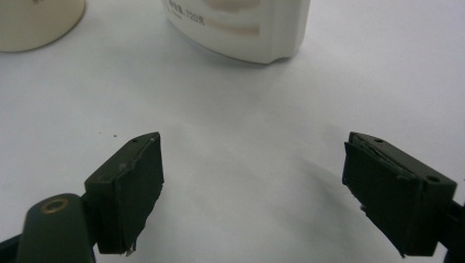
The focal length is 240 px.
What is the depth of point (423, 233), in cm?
6.2
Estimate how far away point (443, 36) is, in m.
0.154
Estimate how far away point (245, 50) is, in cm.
14.0
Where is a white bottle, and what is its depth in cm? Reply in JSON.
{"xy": [250, 30], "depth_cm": 12.6}
